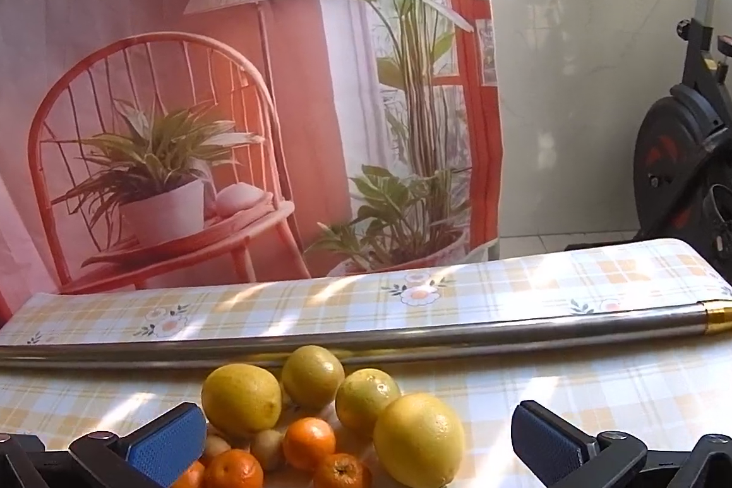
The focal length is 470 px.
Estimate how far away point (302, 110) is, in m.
0.756
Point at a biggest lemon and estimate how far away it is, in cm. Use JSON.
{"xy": [417, 433], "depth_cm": 26.7}
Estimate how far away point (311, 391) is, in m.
0.342
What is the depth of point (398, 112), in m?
0.843
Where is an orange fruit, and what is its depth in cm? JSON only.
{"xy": [234, 476], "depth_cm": 27.8}
